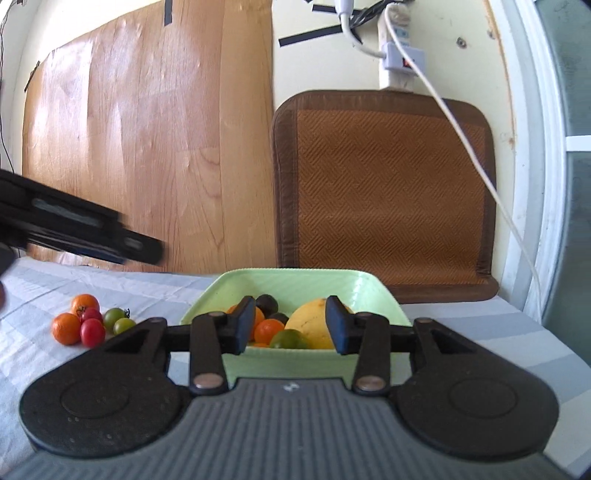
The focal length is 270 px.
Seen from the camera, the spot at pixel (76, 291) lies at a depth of 34.6 centimeters.
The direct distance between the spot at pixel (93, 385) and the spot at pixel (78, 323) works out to 25.9 centimeters.
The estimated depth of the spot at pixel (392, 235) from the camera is 41.1 centimeters.
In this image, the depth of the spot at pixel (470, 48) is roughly 33.7 centimeters.
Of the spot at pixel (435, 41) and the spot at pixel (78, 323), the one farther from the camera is the spot at pixel (435, 41).
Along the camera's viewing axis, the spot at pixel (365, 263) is 42.6 centimeters out.
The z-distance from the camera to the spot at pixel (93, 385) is 4.5 centimeters.
